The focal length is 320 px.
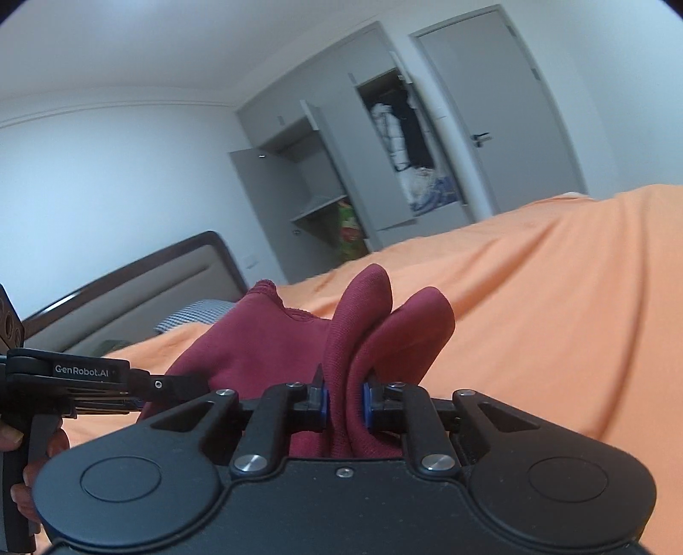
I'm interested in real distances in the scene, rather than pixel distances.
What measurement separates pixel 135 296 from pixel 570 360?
1833 mm

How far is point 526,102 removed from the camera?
1857 mm

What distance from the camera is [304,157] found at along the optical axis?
3.225m

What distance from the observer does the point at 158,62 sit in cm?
162.6

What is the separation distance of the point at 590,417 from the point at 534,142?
2.568 metres

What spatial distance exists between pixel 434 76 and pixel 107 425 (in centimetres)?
277.7

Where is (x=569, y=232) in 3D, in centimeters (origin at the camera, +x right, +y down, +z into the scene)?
(40.5, -11.8, 47.4)

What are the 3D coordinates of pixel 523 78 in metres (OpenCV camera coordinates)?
(1.366, -1.690, 1.773)

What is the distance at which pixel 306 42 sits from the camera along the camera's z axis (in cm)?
217.7

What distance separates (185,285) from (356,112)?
6.216ft

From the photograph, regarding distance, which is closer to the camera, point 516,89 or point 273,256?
point 516,89

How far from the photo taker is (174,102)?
2.053m

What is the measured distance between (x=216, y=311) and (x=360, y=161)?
1746mm

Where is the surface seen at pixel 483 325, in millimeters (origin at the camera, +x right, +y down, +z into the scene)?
(176, 37, 386)

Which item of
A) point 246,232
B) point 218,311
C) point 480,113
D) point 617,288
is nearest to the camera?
point 617,288

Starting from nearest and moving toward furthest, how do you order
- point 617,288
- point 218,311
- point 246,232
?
point 617,288 → point 218,311 → point 246,232

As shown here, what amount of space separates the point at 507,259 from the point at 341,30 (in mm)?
2725

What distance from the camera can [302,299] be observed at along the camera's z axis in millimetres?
1527

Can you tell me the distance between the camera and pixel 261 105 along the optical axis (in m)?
2.588

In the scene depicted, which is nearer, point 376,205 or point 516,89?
point 516,89

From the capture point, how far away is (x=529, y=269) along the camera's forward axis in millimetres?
449

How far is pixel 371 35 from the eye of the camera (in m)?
1.990

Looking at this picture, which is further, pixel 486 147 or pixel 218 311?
pixel 486 147
